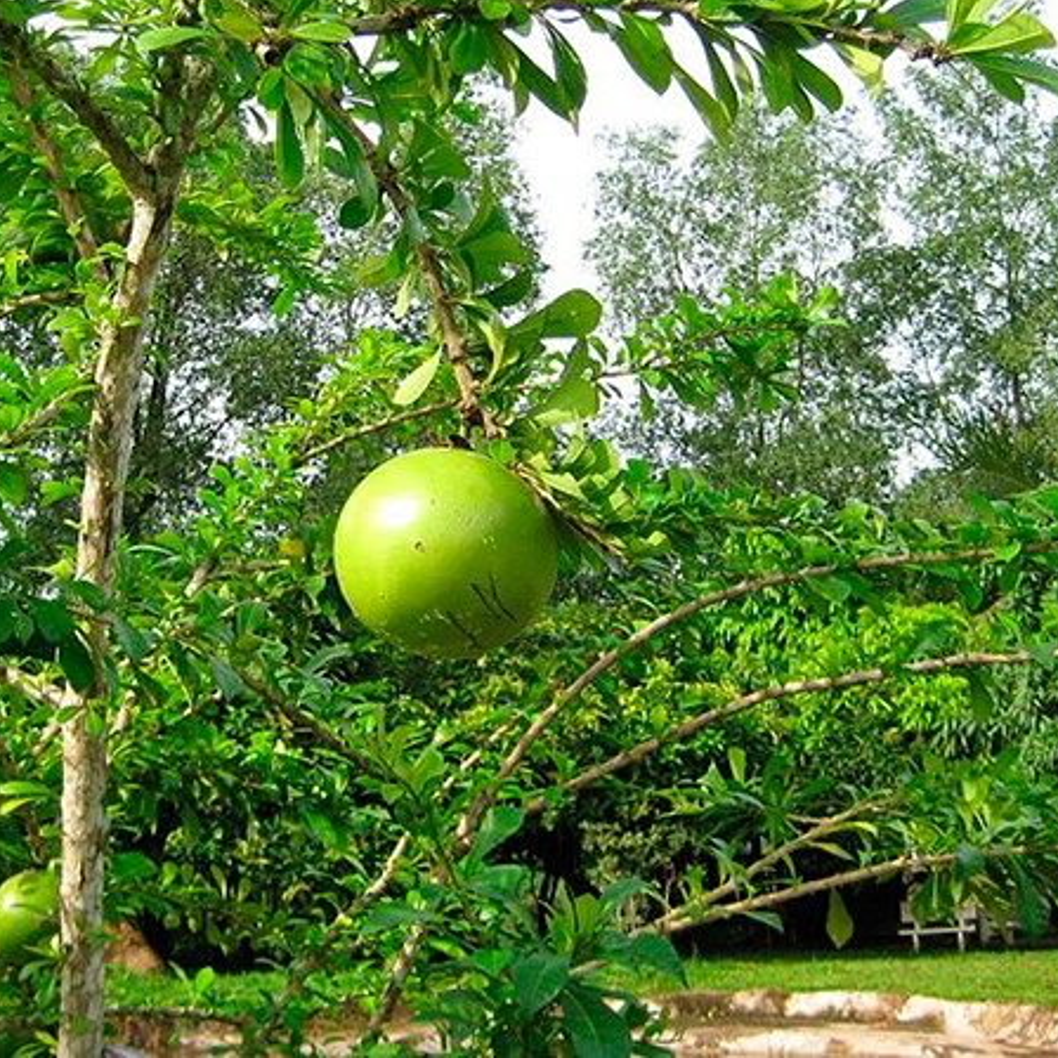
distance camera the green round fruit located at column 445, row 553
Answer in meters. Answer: Measured from the camera, the green round fruit located at column 445, row 553 is 1.886 meters away.
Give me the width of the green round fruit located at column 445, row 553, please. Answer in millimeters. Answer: From the image, the width of the green round fruit located at column 445, row 553 is estimated at 186 millimeters.
